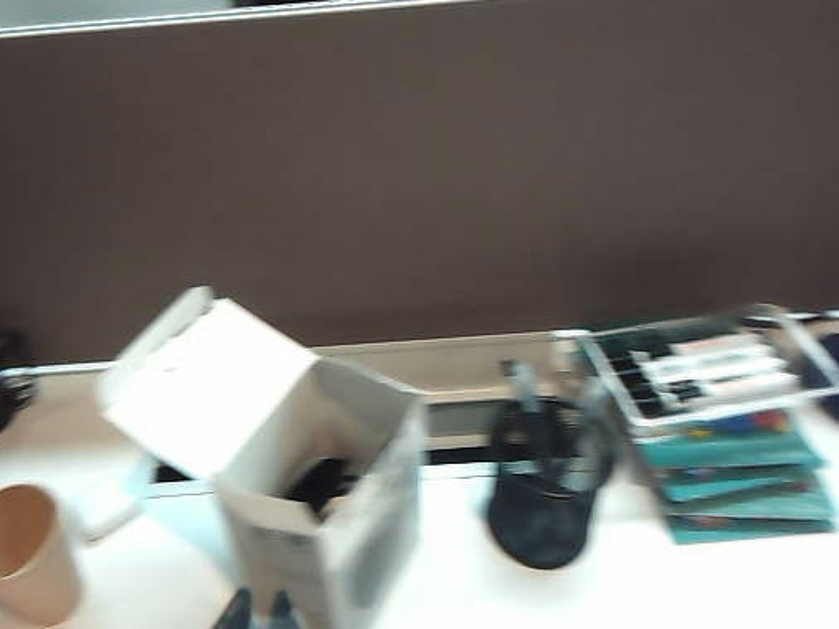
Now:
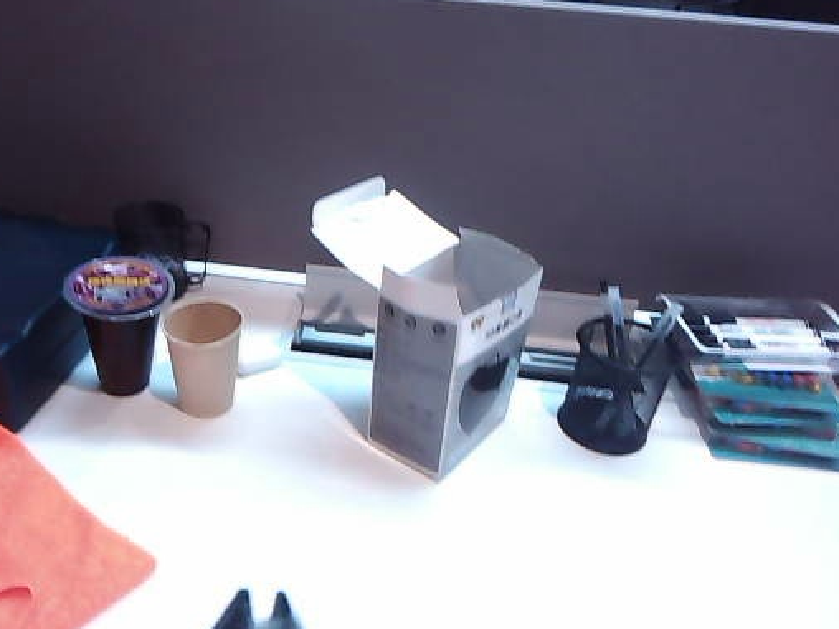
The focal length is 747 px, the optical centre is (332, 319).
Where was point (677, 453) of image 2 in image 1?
[629, 542]
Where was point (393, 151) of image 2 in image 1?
[226, 214]
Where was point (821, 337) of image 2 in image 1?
[779, 357]
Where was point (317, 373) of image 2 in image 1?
[186, 512]
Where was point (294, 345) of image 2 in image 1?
[155, 474]
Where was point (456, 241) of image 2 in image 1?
[315, 359]
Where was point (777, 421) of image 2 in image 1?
[740, 485]
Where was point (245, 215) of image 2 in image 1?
[66, 311]
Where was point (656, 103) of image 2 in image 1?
[543, 108]
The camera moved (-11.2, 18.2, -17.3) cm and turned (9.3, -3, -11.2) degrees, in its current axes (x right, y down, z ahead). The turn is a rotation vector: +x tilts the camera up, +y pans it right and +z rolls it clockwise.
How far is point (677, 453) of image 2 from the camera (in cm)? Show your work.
Match in image 1: (629, 542)
Lens distortion: small
Without the rotation = (629, 542) rotated by (-9.3, 3, 11.2) degrees = (632, 753)
Disparity in y = 753 - 453 = 300 px
Pixels from centre = 753 - 319 = 434 px
Depth = (focal length × move down - pixels from centre × move ahead) / disparity = (747 × 18.2 - 434 × (-17.3)) / 300 = (13595.4 - (-7508.2)) / 300 = 21103.6 / 300 = 70.3 cm
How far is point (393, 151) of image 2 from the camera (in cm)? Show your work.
Match in image 1: (226, 214)
Lens distortion: small
Without the rotation = (226, 214) rotated by (-9.3, 3, 11.2) degrees = (277, 321)
Disparity in y = 321 - 151 = 170 px
Pixels from centre = 321 - 319 = 2 px
Depth = (focal length × move down - pixels from centre × move ahead) / disparity = (747 × 18.2 - 2 × (-17.3)) / 170 = (13595.4 - (-34.6)) / 170 = 13630 / 170 = 80.2 cm
